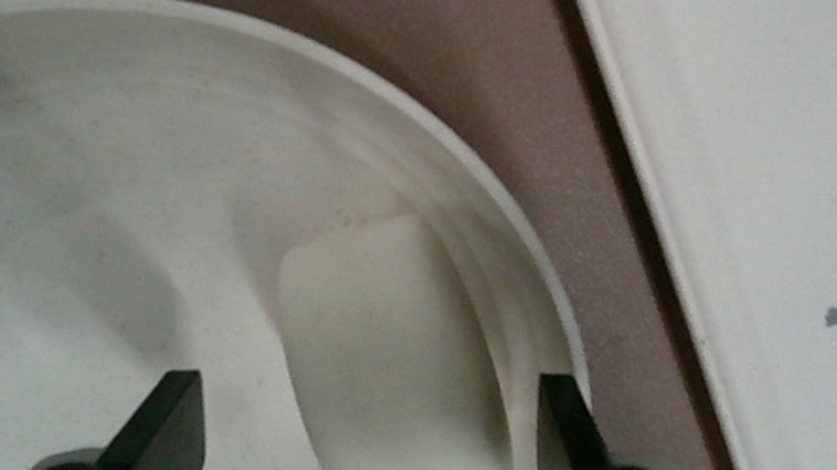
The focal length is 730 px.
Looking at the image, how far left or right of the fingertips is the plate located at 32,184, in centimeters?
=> Lining my fingers up with the plate located at 32,184 takes a sideways move of 7.0 cm left.
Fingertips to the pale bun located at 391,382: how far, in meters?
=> Measured at the fingertips, my distance to the pale bun located at 391,382 is 0.025 m.
